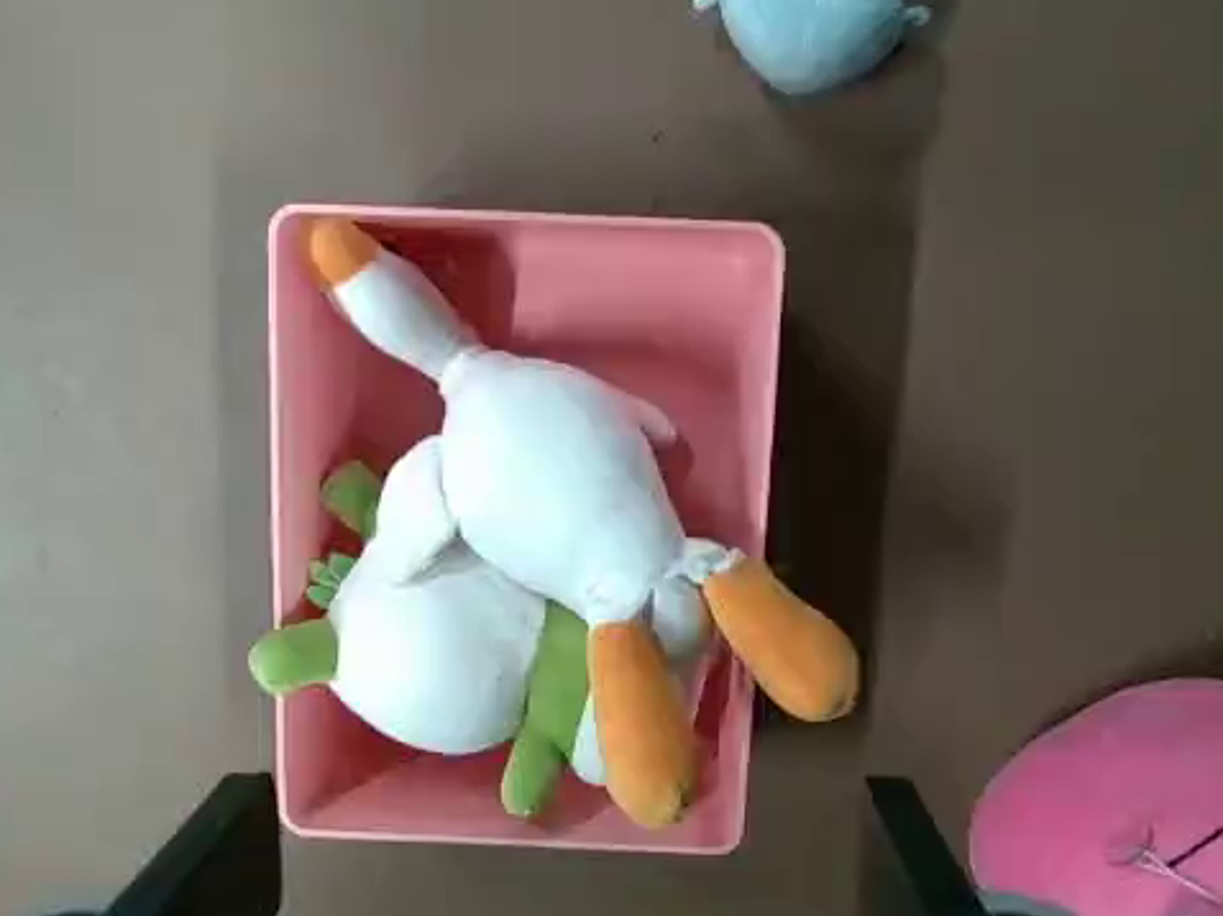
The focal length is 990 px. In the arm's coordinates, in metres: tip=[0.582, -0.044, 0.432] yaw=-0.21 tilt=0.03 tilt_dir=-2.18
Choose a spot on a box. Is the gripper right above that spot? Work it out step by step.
Box: pixel (663, 305)
Going straight down, the gripper lands at: (623, 456)
Offset right in the image ≈ 0.022 m
Offset up in the image ≈ 0.069 m
Image right, in the arm's axes = (cos(yaw), sin(yaw)) = (cos(-0.21), sin(-0.21)) = (0.978, -0.208)
Image up, in the arm's axes = (-sin(yaw), cos(yaw)) = (0.208, 0.978)
Move = offset right × image right + offset up × image up = 0.022 × (0.978, -0.208) + 0.069 × (0.208, 0.978) = (0.036, 0.063) m
New position = tip + move = (0.582, -0.044) + (0.036, 0.063) = (0.618, 0.019) m
Distance to move = √(0.036² + 0.063²) = 0.073 m
Lined up (within 0.02 m)? 0.073 ≥ 0.02, so no
